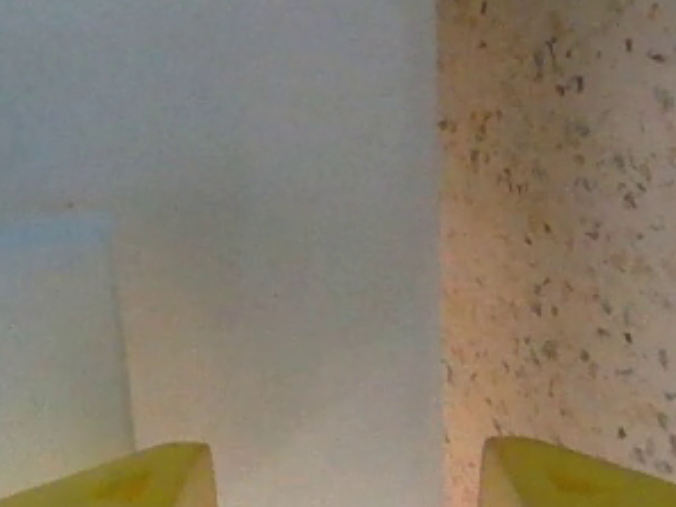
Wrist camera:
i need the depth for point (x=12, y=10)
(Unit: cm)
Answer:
approximately 9.0 centimeters
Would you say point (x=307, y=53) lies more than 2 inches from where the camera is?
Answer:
yes
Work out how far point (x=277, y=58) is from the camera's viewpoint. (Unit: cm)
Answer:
approximately 9.9 centimeters
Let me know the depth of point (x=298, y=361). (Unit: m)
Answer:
approximately 0.111 meters
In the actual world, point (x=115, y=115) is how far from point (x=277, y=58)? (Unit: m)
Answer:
approximately 0.019 meters
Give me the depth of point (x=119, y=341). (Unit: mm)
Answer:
approximately 92 millimeters
